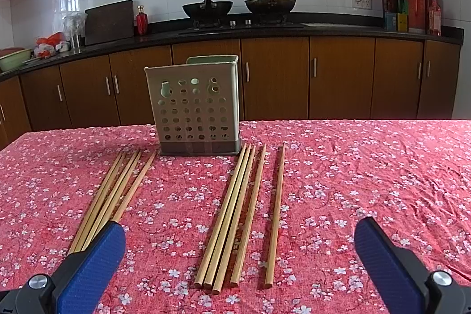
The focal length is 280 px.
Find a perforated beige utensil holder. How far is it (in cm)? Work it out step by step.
Location: (195, 97)
Edge pixels: (152, 107), (238, 104)
Apparent size = √((238 - 152)² + (107 - 104)²) = 86 px
True size ≈ 12.5 cm
Depth = focal length · true size / apparent size = 280 · 12.5 / 86 = 40.7 cm
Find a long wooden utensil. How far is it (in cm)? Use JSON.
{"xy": [279, 184], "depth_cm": 33.2}
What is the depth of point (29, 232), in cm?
24.8
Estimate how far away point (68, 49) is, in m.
1.76
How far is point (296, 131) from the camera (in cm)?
48.2
